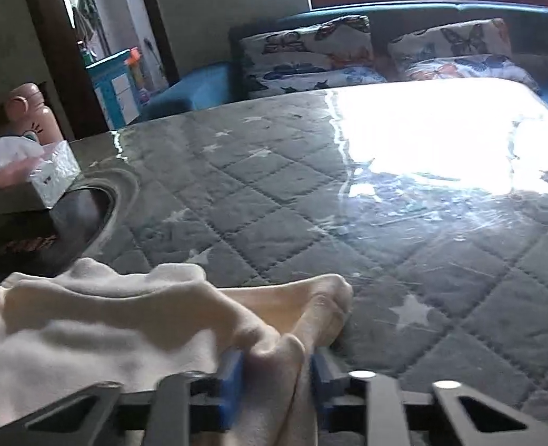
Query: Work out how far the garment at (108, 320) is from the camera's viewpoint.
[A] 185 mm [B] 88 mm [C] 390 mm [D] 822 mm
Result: A
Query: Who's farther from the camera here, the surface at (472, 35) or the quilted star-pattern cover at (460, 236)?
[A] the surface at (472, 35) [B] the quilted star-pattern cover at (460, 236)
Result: A
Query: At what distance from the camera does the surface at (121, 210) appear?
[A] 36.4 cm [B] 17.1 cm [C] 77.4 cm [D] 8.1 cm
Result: A
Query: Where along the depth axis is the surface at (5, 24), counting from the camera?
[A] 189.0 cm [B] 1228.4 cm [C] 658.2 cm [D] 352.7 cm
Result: A
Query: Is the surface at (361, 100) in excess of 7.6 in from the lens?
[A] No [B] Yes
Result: B
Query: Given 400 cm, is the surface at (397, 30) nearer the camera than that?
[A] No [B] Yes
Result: B
